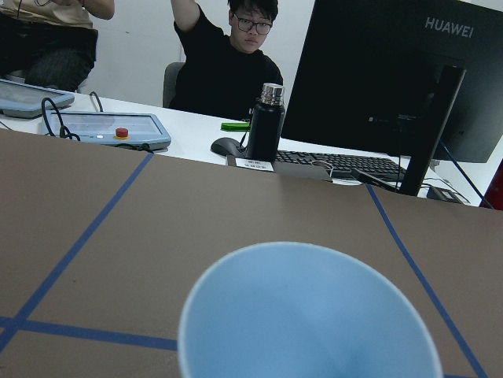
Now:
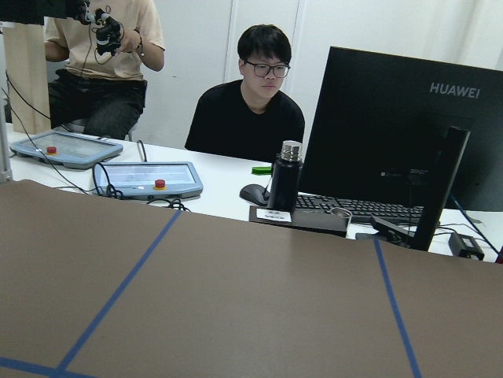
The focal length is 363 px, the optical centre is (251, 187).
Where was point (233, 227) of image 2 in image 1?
[214, 171]
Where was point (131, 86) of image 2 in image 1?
[79, 34]
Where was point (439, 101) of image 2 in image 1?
[432, 39]
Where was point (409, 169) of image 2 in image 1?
[397, 115]
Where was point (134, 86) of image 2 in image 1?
[82, 34]
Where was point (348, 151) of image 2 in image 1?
[337, 92]
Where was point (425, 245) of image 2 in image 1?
[414, 191]
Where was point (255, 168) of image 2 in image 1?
[225, 124]
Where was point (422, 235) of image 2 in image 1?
[410, 181]
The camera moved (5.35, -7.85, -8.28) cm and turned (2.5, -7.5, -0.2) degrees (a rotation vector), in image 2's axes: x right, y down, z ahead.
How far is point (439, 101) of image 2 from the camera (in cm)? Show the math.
In image 1: (432, 39)
Lens distortion: small
With the camera's turn undone = (432, 39) rotated by (-2.5, 7.5, 0.2) degrees = (492, 47)
Parallax in y = 47 - 101 = -54 px
Pixels from centre = 47 - 187 = -140 px
Depth = (focal length * move down - pixels from centre * move ahead) / parallax = (363 * (-7.85) - (-140) * (-8.28)) / (-54) = (-2849.55 - 1159.2) / (-54) = -4008.75 / (-54) = 74.2 cm
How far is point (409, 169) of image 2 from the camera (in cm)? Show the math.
In image 1: (397, 115)
Lens distortion: small
With the camera's turn undone = (397, 115) rotated by (-2.5, 7.5, 0.2) degrees = (454, 128)
Parallax in x = 454 - 409 = 45 px
Pixels from centre = 454 - 251 = 203 px
Depth = (focal length * move right - pixels from centre * move ahead) / parallax = (363 * 5.35 - 203 * (-8.28)) / 45 = (1942.05 - (-1680.84)) / 45 = 3622.89 / 45 = 80.5 cm
